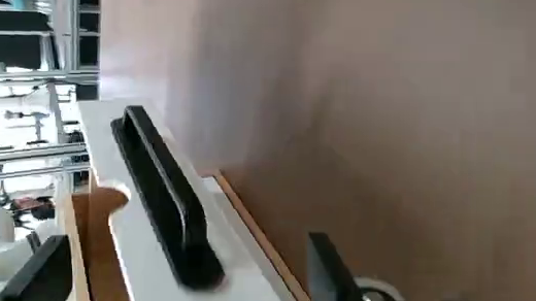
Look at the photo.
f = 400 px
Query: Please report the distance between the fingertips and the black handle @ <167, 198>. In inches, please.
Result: Approx. 5 inches.
